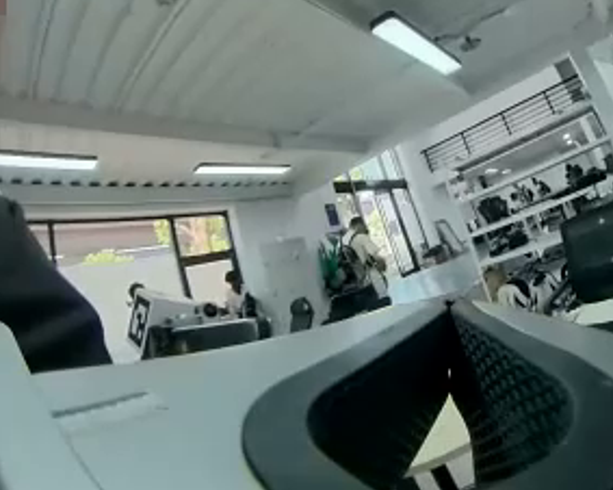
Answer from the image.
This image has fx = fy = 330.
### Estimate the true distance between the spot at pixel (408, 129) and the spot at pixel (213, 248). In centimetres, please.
366 cm

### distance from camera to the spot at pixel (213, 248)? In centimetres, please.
Looks like 577 cm.

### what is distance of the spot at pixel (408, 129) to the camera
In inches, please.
About 174 in from the camera.

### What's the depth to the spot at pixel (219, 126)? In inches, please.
Approximately 140 in.

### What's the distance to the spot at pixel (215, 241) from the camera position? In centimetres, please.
Estimated at 581 cm.

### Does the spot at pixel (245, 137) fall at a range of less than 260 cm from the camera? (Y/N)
N.

